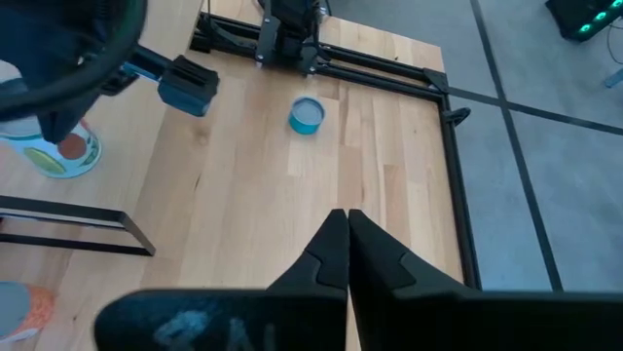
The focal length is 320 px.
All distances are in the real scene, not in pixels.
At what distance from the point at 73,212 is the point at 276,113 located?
1.269 feet

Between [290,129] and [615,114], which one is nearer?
[290,129]

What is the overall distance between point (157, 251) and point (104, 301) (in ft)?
0.28

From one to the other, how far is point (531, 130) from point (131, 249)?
8.363 ft

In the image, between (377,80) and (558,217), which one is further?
(558,217)

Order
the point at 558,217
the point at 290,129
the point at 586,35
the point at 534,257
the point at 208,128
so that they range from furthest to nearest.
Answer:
the point at 586,35
the point at 558,217
the point at 534,257
the point at 290,129
the point at 208,128

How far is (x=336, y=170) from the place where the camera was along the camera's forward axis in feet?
1.93

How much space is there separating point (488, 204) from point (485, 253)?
11.80 inches

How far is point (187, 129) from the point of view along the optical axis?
0.54m

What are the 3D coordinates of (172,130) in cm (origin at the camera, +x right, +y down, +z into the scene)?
(-23.7, -7.3, 53.5)

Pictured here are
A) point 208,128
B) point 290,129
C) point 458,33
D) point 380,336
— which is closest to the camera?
point 380,336

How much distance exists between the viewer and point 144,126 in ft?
1.21

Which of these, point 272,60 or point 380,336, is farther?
point 272,60

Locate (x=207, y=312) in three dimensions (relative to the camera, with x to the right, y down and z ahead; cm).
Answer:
(-1.1, 1.5, 3.3)

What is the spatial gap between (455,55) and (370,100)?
2.01m

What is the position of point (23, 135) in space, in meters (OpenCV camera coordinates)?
(-0.244, -0.032, 0.263)

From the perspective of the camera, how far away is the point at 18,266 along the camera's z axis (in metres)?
0.40

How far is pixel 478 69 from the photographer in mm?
2311

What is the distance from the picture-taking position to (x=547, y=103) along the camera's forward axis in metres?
2.36

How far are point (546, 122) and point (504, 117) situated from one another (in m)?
0.39

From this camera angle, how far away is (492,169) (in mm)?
1920

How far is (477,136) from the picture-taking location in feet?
6.58

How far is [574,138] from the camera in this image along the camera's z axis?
7.453ft
